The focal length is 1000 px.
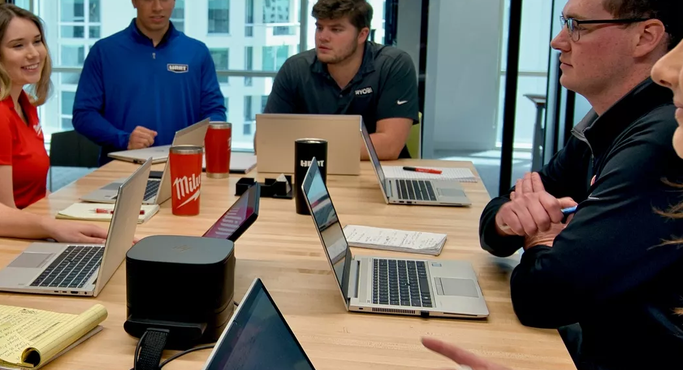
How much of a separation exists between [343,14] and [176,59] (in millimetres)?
956

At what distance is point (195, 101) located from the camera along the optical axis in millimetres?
4775

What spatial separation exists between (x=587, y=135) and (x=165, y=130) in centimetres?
262

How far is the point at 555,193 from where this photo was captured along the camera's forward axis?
9.56 feet

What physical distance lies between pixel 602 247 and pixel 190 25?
4.39 metres

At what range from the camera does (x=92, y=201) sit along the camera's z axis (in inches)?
119

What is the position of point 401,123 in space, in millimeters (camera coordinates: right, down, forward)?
(230, -248, 4205)

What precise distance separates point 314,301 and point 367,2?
7.87ft

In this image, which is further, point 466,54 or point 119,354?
point 466,54

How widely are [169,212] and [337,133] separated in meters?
0.96

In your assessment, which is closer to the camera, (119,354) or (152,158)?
(119,354)

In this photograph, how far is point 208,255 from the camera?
1.76 m

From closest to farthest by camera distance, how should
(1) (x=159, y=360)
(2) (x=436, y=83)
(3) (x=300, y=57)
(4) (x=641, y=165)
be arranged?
(1) (x=159, y=360), (4) (x=641, y=165), (3) (x=300, y=57), (2) (x=436, y=83)

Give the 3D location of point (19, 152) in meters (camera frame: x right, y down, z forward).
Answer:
(-1.05, -0.11, 3.15)

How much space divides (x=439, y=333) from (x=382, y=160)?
2.29 m

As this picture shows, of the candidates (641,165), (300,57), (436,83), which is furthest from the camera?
(436,83)

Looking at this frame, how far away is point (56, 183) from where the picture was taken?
6098mm

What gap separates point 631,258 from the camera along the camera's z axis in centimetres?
198

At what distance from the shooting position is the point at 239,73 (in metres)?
6.12

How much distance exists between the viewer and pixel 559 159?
9.45 ft

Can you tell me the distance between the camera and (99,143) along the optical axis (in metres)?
4.39

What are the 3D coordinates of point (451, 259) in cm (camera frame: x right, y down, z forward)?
(26, 18, 247)

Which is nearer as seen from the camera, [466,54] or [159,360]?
[159,360]
